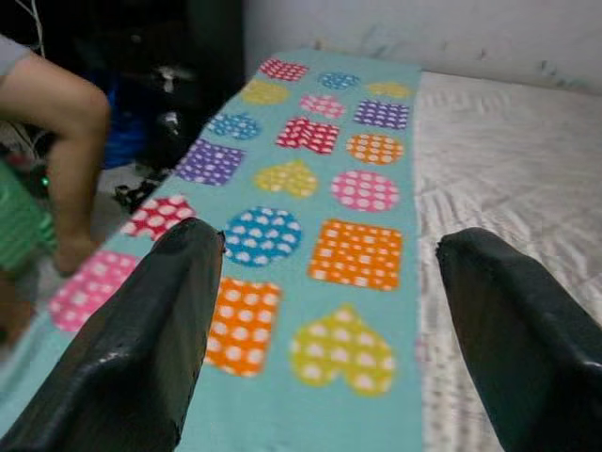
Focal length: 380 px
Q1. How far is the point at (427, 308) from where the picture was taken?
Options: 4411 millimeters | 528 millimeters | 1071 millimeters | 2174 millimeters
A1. 528 millimeters

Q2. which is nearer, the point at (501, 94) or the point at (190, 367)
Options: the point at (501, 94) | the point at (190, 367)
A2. the point at (190, 367)

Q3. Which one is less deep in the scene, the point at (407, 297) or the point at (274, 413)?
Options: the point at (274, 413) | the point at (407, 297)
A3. the point at (274, 413)

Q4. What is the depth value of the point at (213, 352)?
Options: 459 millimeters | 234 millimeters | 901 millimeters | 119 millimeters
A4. 459 millimeters

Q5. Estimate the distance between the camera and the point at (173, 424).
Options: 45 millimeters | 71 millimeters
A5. 71 millimeters

